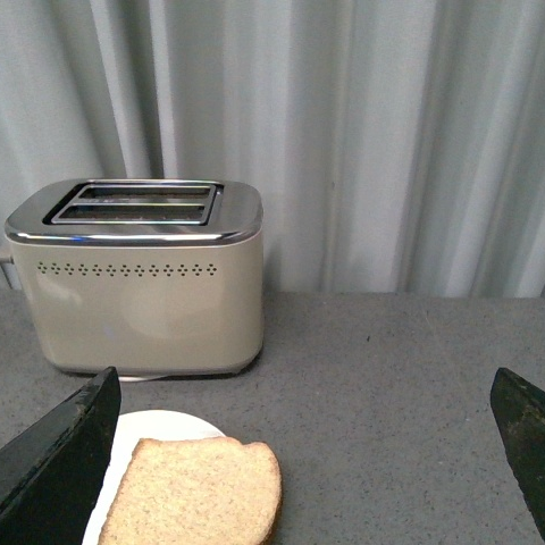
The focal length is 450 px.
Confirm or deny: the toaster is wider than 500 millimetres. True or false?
False
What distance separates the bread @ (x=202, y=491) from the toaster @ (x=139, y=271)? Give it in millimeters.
198 millimetres
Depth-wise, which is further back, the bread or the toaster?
The toaster
